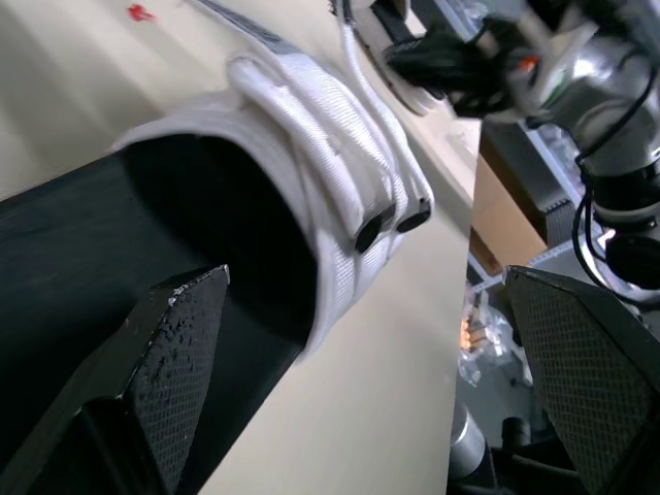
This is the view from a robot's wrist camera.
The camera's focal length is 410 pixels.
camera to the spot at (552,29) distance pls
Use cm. 25.3 cm, roughly.
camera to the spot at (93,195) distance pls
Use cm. 11.6 cm, roughly.
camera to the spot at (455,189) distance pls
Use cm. 41.3 cm, roughly.
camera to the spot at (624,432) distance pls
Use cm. 6.1 cm, roughly.
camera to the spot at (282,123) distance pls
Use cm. 11.8 cm, roughly.
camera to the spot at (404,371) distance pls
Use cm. 21.6 cm, roughly.
